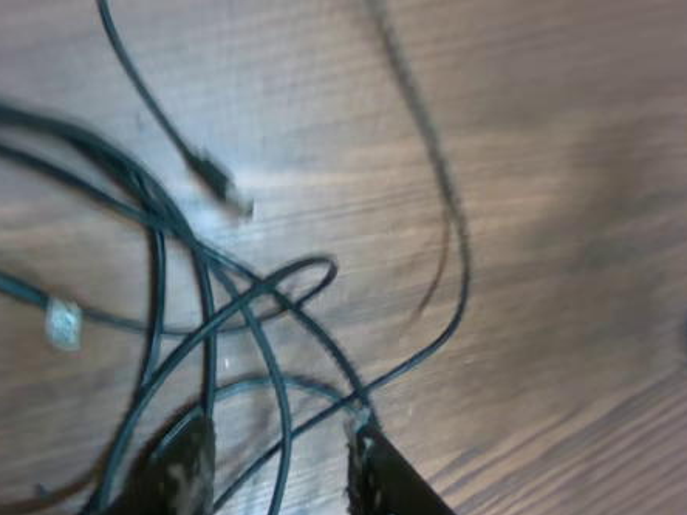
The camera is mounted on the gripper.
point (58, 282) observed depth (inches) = 7.5
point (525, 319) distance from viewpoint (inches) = 11.3
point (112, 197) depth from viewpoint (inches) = 7.9
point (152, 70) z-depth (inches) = 8.2
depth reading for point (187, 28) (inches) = 8.4
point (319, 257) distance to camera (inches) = 9.4
